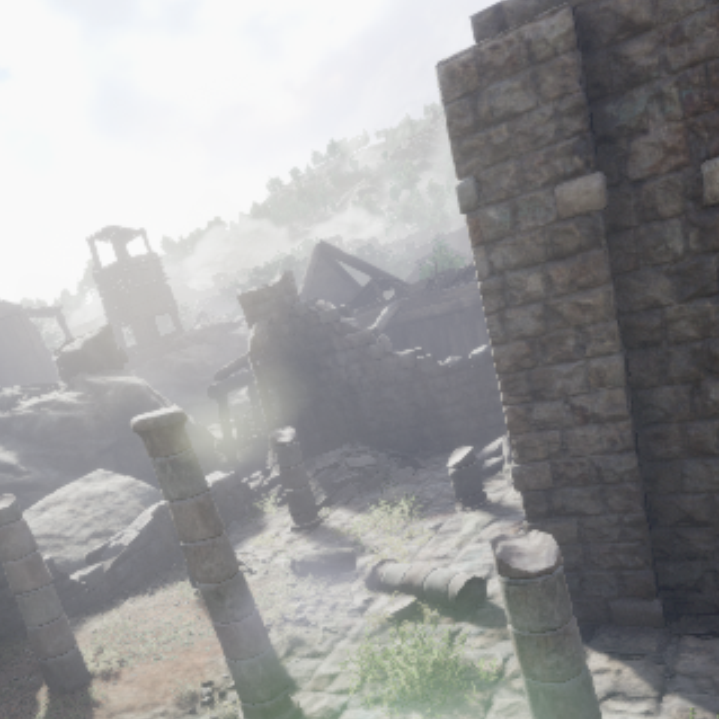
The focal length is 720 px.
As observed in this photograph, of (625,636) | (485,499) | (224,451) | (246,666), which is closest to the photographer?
(246,666)

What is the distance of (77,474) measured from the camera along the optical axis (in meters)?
22.4

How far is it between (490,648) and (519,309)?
4.07 m

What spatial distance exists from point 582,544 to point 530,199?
3.90 meters

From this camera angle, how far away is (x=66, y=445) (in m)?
22.8

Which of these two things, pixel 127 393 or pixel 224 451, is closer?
pixel 127 393

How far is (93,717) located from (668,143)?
9227 mm

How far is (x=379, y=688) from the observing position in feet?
27.2

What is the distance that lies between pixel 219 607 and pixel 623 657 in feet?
14.8

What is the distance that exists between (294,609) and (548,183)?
6.93m

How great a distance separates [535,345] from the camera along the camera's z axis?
27.4 feet

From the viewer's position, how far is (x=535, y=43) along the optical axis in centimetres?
778

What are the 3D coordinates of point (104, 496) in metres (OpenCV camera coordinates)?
(-6.73, 3.61, 18.03)

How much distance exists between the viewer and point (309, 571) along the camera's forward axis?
12562mm

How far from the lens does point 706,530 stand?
839cm

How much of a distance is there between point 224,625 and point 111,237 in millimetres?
46188

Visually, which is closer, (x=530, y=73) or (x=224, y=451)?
(x=530, y=73)

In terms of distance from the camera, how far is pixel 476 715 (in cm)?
738

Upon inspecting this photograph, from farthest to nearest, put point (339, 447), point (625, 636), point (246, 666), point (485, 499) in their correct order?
point (339, 447), point (485, 499), point (625, 636), point (246, 666)

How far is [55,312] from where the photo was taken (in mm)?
52554

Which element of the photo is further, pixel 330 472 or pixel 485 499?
pixel 330 472

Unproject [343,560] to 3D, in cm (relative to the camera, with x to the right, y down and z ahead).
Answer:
(-29, 361, 1253)

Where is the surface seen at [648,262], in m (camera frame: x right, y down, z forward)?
(2.85, -0.87, 8.09)
